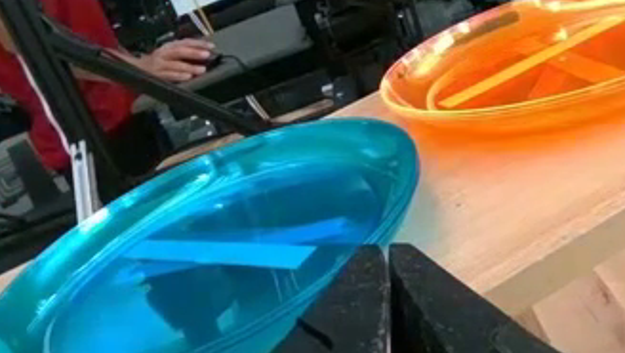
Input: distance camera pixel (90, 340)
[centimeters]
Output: Around 20.9 centimeters.
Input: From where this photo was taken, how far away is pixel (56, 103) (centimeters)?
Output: Maybe 75.5 centimeters.
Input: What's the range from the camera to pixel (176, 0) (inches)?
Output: Depth: 133.0 inches.
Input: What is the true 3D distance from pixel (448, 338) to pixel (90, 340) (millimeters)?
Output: About 169 millimeters.
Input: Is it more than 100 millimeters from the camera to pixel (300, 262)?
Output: yes
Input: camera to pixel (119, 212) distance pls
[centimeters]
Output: Its depth is about 26.6 centimeters.
